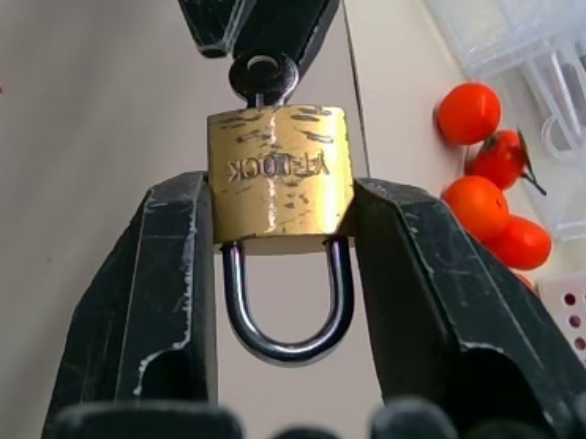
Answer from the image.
distance from camera to the brass padlock at pixel (x=278, y=177)? Give it in mm. Just the number.
Answer:
101
Figure out whether point (x=525, y=172) or point (x=435, y=315) is nearer the camera.
Answer:
point (x=435, y=315)
From where this photo was taken, how far away is point (x=330, y=330)? Give it in mm. Just the number.
Answer:
103
